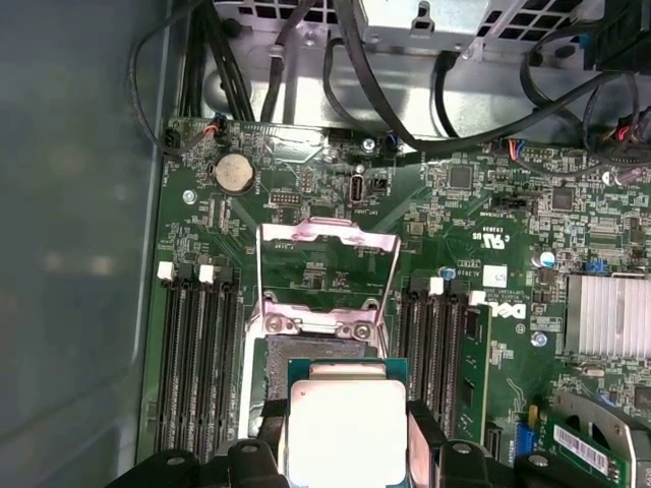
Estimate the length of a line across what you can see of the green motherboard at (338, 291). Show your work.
True span ≈ 22.5 cm
Endpoints: (152, 290), (567, 293)
Apparent span = sqrt((567 - 152)^2 + (293 - 290)^2) = 415 px
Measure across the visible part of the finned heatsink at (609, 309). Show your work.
True span ≈ 4.1 cm
Endpoints: (607, 356), (611, 278)
Apparent span = sqrt((611 - 607)^2 + (356 - 278)^2) = 78 px
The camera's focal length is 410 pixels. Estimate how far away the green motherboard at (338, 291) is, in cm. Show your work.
Depth = focal length * true span / apparent span = 410 * 22.5 / 415 = 22.2 cm
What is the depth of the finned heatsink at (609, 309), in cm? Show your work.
Depth = focal length * true span / apparent span = 410 * 4.1 / 78 = 21.6 cm
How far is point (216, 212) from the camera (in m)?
0.218
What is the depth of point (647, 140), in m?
0.222
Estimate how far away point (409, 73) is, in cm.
23.7
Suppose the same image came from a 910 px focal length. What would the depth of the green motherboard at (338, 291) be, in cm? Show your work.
Depth = focal length * true span / apparent span = 910 * 22.5 / 415 = 49.3 cm
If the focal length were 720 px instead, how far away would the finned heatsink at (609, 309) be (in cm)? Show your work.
Depth = focal length * true span / apparent span = 720 * 4.1 / 78 = 37.8 cm
